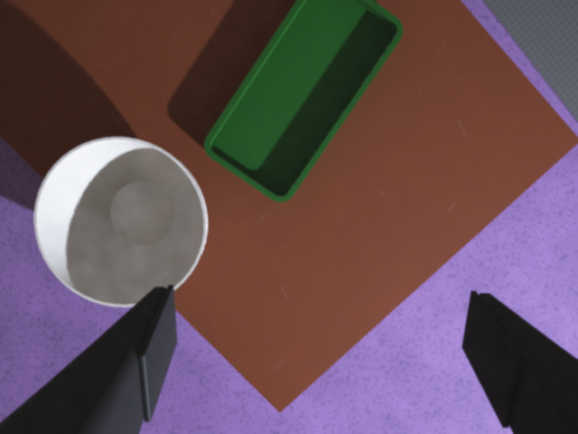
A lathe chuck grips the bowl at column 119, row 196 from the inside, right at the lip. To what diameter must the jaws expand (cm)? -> 11
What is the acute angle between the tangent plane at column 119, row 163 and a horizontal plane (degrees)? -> 52
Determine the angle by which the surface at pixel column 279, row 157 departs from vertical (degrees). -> 90
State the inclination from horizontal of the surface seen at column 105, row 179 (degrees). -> 48
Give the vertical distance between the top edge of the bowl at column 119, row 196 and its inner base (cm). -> 6
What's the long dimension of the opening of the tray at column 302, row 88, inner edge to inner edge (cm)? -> 15
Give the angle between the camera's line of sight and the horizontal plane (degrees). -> 83
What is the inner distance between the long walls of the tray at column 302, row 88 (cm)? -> 7
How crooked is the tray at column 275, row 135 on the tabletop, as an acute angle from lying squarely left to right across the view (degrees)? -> 55
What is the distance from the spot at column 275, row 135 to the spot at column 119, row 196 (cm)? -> 13
